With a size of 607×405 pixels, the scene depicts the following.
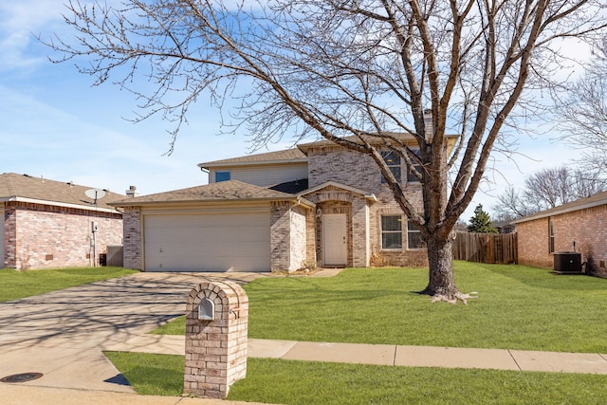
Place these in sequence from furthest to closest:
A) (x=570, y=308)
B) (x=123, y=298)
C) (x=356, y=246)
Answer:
(x=356, y=246) → (x=123, y=298) → (x=570, y=308)

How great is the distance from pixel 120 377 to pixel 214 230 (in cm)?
1297

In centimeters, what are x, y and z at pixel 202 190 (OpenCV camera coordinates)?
(-407, -50, 2006)

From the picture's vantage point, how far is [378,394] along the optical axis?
514cm

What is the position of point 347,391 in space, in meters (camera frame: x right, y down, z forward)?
(0.47, 2.00, 5.27)

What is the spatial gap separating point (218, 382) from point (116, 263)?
18349mm

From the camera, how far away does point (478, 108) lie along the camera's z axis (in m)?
11.1

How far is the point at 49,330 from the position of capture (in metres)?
9.01

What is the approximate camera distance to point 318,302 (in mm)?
11312

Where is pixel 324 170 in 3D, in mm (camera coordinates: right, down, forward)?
(957, -1447, 22312)

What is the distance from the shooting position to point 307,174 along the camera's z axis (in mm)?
24203

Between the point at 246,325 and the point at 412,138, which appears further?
the point at 412,138

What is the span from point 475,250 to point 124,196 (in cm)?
2021

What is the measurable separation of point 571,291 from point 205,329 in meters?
11.0

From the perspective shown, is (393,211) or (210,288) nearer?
(210,288)

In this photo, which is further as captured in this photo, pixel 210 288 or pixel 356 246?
pixel 356 246

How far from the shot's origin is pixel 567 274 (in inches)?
734

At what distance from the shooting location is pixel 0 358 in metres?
7.10

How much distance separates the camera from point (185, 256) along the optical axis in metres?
19.1

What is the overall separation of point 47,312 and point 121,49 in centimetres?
596

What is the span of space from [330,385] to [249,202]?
43.6 feet

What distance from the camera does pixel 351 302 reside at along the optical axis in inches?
433

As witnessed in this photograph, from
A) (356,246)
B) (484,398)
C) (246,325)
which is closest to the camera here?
(484,398)
